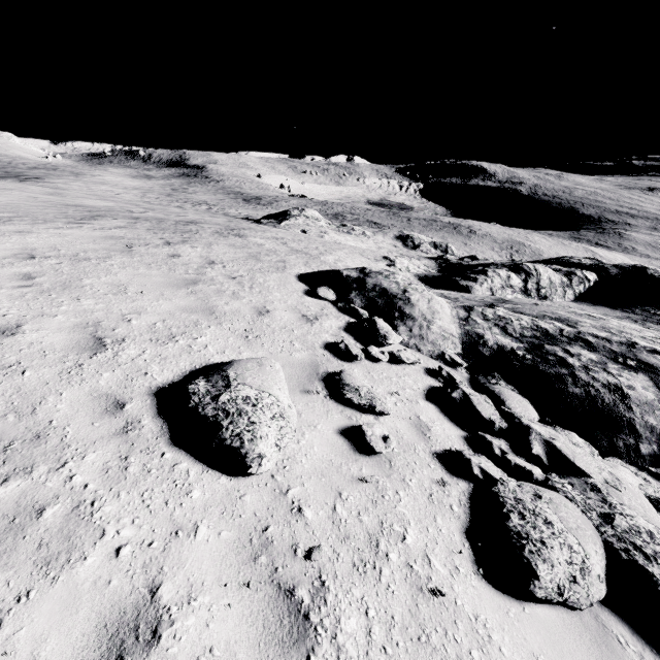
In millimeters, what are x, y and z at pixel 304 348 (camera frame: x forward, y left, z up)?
(6410, 491, -351)

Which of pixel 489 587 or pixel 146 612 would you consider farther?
pixel 489 587

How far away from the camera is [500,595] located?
318 centimetres

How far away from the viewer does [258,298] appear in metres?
8.09

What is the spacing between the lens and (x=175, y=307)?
635 centimetres

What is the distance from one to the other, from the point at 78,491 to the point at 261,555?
1642 mm

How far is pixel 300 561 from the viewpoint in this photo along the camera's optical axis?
2840mm

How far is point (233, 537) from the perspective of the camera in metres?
2.84

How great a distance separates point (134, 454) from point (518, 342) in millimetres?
9301

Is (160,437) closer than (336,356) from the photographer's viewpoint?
Yes

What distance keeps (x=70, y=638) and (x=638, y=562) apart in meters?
5.44

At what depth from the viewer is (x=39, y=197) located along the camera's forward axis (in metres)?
16.1

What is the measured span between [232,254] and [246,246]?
2.18 meters

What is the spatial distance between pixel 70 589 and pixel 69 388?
225 cm

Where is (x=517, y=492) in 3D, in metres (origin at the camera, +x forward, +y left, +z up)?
(4.29, -2.43, -2.11)

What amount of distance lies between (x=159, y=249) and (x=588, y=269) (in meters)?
27.6

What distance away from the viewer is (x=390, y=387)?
6.15m

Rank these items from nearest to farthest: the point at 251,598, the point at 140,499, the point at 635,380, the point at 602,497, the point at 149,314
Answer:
the point at 251,598 < the point at 140,499 < the point at 602,497 < the point at 149,314 < the point at 635,380

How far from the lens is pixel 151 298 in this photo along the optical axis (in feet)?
21.2

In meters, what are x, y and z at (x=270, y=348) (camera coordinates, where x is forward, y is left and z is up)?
(5.98, 1.08, -0.33)

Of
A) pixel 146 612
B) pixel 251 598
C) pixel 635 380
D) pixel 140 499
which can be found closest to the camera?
pixel 146 612

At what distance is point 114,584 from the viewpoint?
232 centimetres

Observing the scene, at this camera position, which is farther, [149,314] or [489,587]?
[149,314]
